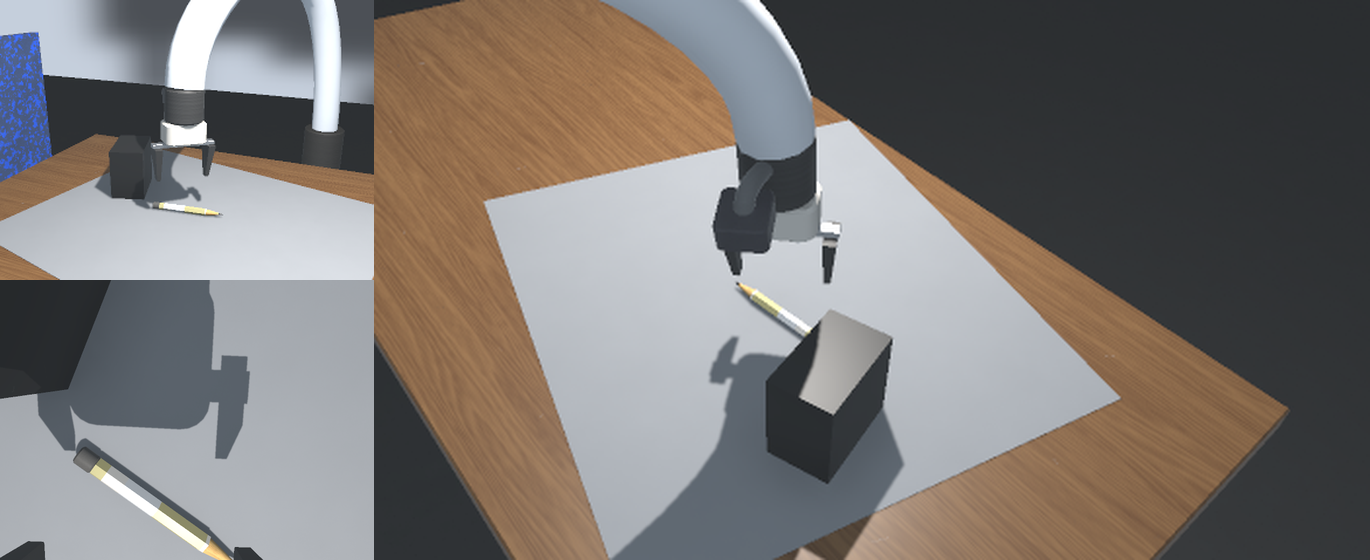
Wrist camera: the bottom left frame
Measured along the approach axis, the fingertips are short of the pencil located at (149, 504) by 0.047 m.
